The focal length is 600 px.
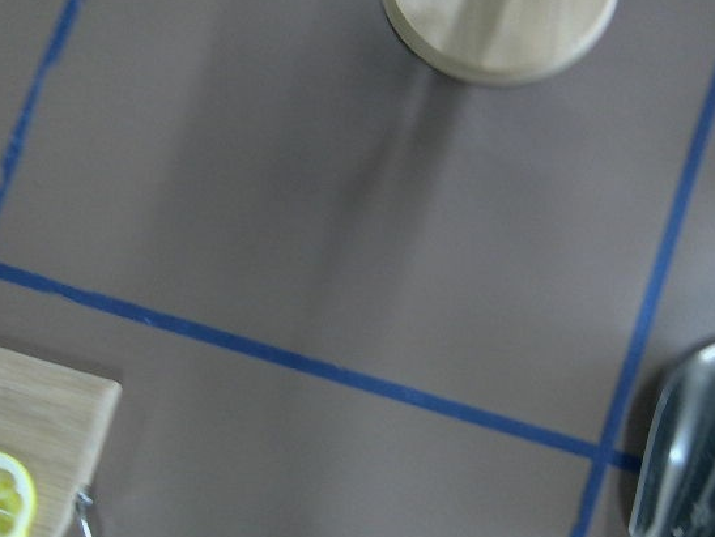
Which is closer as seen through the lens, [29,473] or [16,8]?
[29,473]

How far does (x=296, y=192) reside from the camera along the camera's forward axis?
38.0cm

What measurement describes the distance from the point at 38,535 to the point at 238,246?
199 millimetres

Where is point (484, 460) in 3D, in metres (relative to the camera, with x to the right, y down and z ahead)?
(0.078, 0.119, 0.369)

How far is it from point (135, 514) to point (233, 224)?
0.592 ft

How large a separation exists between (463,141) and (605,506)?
0.245 meters

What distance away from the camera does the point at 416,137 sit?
0.386 m

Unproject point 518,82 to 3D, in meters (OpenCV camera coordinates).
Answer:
(0.103, -0.119, 0.390)

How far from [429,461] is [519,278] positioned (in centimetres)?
12.7

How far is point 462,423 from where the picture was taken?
1.216 feet

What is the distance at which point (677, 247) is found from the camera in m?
0.385

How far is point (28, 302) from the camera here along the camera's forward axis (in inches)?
14.47

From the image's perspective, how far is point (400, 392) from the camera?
0.371 metres

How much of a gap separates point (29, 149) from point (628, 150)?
14.85 inches

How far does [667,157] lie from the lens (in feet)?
1.280

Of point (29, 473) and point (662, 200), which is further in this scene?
point (662, 200)

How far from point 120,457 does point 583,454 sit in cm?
28.1

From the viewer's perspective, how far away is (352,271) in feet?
1.236

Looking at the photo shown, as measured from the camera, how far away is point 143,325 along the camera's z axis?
14.52 inches

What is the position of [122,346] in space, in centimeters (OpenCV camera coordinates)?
(-14.3, 4.8, 36.7)
